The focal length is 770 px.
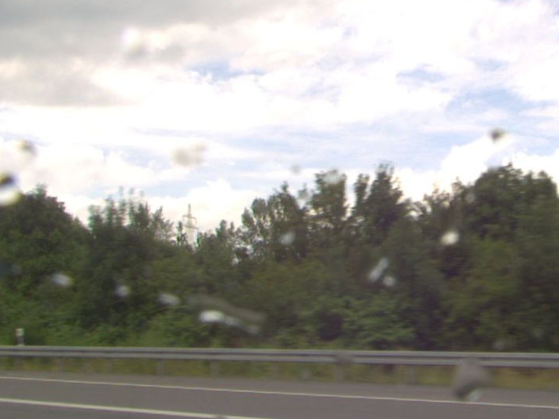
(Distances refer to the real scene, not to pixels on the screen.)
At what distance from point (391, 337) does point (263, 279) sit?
8.99m

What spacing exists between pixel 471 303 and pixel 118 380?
13.7m

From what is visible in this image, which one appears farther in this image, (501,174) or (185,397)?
(501,174)

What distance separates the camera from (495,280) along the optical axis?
2904 centimetres

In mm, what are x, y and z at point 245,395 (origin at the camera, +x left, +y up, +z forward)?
(679, -3663, 15700)

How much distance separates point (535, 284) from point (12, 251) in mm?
37485

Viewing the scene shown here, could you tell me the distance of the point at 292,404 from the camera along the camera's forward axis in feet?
45.6

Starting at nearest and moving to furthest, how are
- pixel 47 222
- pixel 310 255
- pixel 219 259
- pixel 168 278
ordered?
pixel 219 259, pixel 168 278, pixel 310 255, pixel 47 222

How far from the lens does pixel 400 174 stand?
4792 cm

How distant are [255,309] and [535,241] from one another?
41.4ft

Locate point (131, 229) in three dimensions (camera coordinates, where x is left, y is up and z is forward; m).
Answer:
(7.52, -1.06, 41.49)

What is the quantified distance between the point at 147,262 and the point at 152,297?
8.04ft

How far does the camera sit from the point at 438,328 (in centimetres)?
2923

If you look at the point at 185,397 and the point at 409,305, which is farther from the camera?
the point at 409,305

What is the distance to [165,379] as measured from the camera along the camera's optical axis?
2084cm

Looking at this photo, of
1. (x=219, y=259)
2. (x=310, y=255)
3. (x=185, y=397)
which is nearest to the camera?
(x=185, y=397)

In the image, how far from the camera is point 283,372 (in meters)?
23.4

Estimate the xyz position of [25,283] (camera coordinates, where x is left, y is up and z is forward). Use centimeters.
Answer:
(1536, -448, 4935)

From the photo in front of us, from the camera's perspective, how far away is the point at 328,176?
48.5 meters

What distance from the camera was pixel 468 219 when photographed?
39345 mm

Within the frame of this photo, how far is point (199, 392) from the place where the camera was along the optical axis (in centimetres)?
1676

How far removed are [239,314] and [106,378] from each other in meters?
13.6

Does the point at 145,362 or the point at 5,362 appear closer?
the point at 145,362
